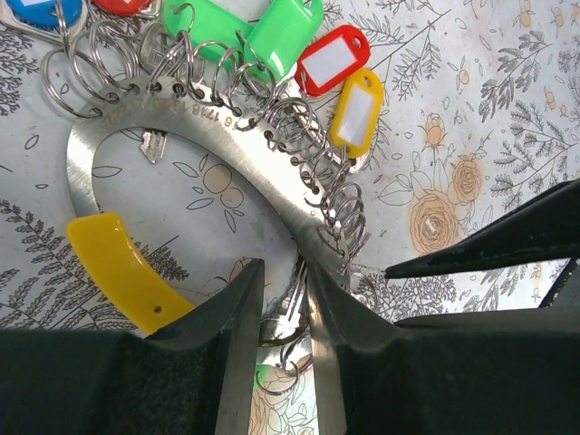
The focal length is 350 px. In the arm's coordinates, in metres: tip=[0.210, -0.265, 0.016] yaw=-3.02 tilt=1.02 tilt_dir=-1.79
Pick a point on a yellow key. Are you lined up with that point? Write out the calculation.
Yellow key: at (111, 258)
Going straight down, the gripper lands at: (276, 265)
Offset right in the picture ≈ -0.065 m
Offset up in the picture ≈ 0.004 m
Picture right, in the arm's axes = (cos(yaw), sin(yaw)) = (cos(-3.02), sin(-3.02)) = (-0.993, -0.121)
Picture up, in the arm's axes = (-sin(yaw), cos(yaw)) = (0.121, -0.993)
Move = offset right * picture right + offset up * picture up = -0.065 * (-0.993, -0.121) + 0.004 * (0.121, -0.993) = (0.065, 0.004) m
Target = tip + move = (0.210, -0.265) + (0.065, 0.004) = (0.275, -0.261) m
Length of the move = sqrt(0.065^2 + 0.004^2) = 0.065 m
Lined up (within 0.02 m)? 0.065 >= 0.02, so no
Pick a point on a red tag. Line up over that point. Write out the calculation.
Red tag: at (327, 62)
Going straight down, the gripper lands at: (276, 265)
Offset right in the picture ≈ 0.023 m
Offset up in the picture ≈ 0.094 m
Picture right, in the arm's axes = (cos(yaw), sin(yaw)) = (cos(-3.02), sin(-3.02)) = (-0.993, -0.121)
Picture up, in the arm's axes = (-sin(yaw), cos(yaw)) = (0.121, -0.993)
Move = offset right * picture right + offset up * picture up = 0.023 * (-0.993, -0.121) + 0.094 * (0.121, -0.993) = (-0.011, -0.096) m
Target = tip + move = (0.210, -0.265) + (-0.011, -0.096) = (0.199, -0.361) m
Length of the move = sqrt((-0.011)^2 + (-0.096)^2) = 0.097 m
Lined up before moving (within 0.02 m)? 0.097 >= 0.02, so no
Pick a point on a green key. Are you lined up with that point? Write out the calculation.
Green key: at (214, 24)
Going straight down, the gripper lands at: (276, 265)
Offset right in the picture ≈ -0.033 m
Offset up in the picture ≈ 0.095 m
Picture right, in the arm's axes = (cos(yaw), sin(yaw)) = (cos(-3.02), sin(-3.02)) = (-0.993, -0.121)
Picture up, in the arm's axes = (-sin(yaw), cos(yaw)) = (0.121, -0.993)
Move = offset right * picture right + offset up * picture up = -0.033 * (-0.993, -0.121) + 0.095 * (0.121, -0.993) = (0.044, -0.090) m
Target = tip + move = (0.210, -0.265) + (0.044, -0.090) = (0.254, -0.355) m
Length of the move = sqrt(0.044^2 + (-0.090)^2) = 0.100 m
Lined up (within 0.02 m)? 0.100 >= 0.02, so no
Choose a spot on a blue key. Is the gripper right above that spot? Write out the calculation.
Blue key: at (34, 17)
Going straight down, the gripper lands at: (276, 265)
Offset right in the picture ≈ -0.091 m
Offset up in the picture ≈ 0.084 m
Picture right, in the arm's axes = (cos(yaw), sin(yaw)) = (cos(-3.02), sin(-3.02)) = (-0.993, -0.121)
Picture up, in the arm's axes = (-sin(yaw), cos(yaw)) = (0.121, -0.993)
Move = offset right * picture right + offset up * picture up = -0.091 * (-0.993, -0.121) + 0.084 * (0.121, -0.993) = (0.101, -0.072) m
Target = tip + move = (0.210, -0.265) + (0.101, -0.072) = (0.311, -0.337) m
Length of the move = sqrt(0.101^2 + (-0.072)^2) = 0.124 m
Lined up (within 0.02 m)? 0.124 >= 0.02, so no
